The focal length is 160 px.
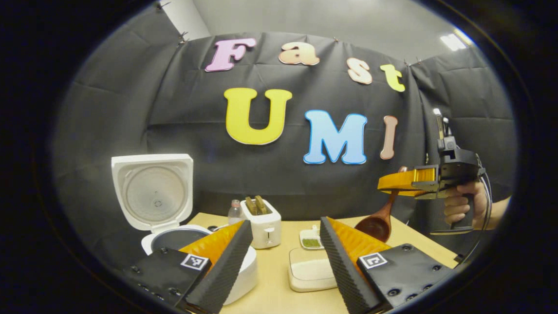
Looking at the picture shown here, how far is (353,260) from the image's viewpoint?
0.066 metres

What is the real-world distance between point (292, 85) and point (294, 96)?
8.2 cm

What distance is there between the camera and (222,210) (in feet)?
2.680

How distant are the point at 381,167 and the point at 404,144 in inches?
10.34

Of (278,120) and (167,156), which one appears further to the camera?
(278,120)

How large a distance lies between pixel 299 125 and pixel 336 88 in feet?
1.220

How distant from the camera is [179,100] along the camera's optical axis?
0.733 m

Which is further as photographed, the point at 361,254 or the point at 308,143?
the point at 308,143

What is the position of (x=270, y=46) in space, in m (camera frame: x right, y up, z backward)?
(-0.065, 0.820, -0.767)

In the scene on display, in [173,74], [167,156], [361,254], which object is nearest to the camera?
[361,254]

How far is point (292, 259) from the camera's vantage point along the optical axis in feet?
1.634

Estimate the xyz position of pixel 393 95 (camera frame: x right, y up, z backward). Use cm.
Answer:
(80.8, 50.2, -80.2)

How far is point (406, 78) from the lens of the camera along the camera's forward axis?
0.750 m

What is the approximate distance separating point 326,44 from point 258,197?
120.8 cm

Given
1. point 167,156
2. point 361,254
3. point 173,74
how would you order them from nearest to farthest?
point 361,254 < point 167,156 < point 173,74

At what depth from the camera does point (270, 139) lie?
80.7 cm

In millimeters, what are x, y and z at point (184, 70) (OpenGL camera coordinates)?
(-627, 629, -721)

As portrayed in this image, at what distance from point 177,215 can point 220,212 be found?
424mm

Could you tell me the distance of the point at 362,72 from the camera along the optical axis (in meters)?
0.815

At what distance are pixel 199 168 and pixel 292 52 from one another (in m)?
0.980

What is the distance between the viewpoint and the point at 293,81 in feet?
2.607

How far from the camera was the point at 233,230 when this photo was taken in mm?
119

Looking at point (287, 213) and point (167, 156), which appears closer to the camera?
point (167, 156)
